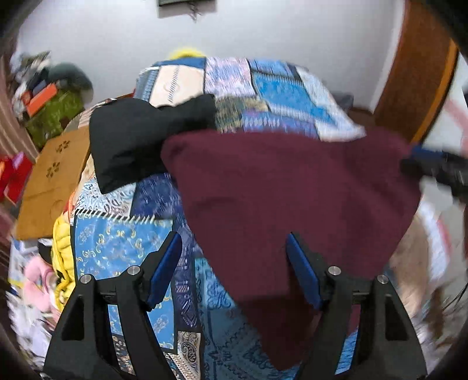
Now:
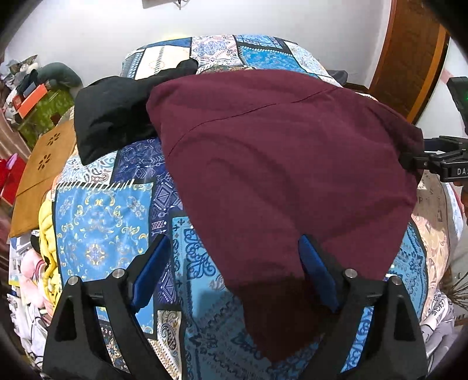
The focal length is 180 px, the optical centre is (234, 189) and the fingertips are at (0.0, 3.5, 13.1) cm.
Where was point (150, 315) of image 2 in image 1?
[171, 334]
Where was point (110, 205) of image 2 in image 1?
[131, 237]
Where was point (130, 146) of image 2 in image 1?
[148, 178]
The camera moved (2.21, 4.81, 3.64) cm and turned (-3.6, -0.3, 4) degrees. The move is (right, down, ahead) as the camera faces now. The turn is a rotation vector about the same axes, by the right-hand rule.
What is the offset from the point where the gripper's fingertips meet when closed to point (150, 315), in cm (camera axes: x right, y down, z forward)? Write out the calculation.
Same point in image 1: (171, 334)
Lens distortion: too large to triangulate
Estimated depth: about 13.6 cm
Right of the camera: about -8.6 cm
Down from the camera: about 13.0 cm
From the fingertips = (right, down, depth) - fingertips = (-8.6, 13.0, 13.6) - (0.0, 3.5, 13.1) = (-8.6, 9.5, 0.5) cm
Between the fingers? no
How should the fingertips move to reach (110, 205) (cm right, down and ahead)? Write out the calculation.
Same point in image 1: (131, 237)
Lens distortion: too large to triangulate
Estimated depth: about 21.2 cm
Right of the camera: about -17.7 cm
Down from the camera: about 2.4 cm
From the fingertips = (right, down, depth) - fingertips = (-17.7, 2.4, 21.2) - (0.0, 3.5, 13.1) = (-17.7, -1.1, 8.1) cm
Between the fingers? no
